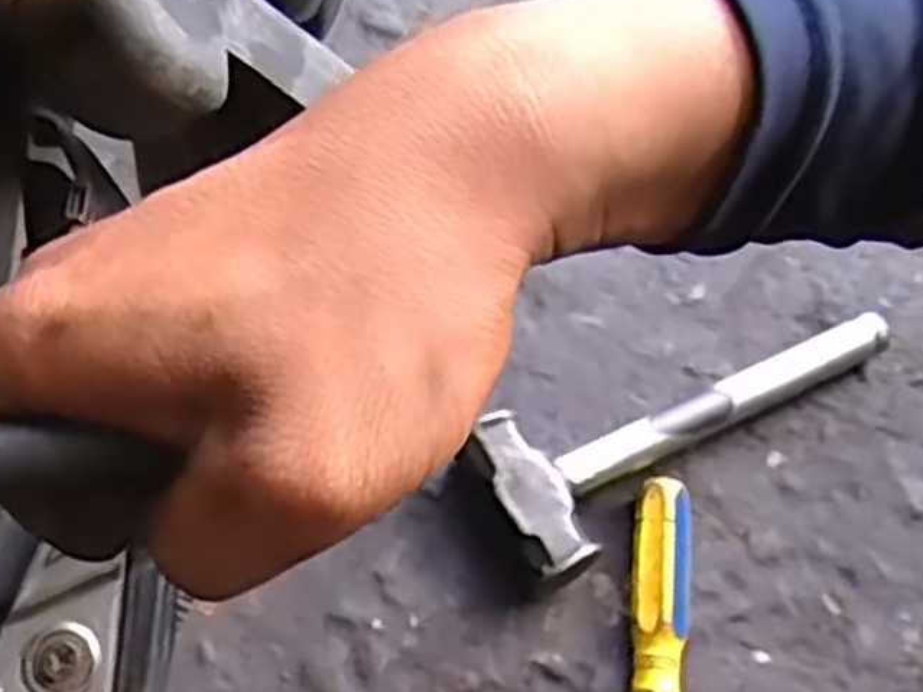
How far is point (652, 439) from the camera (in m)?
0.60
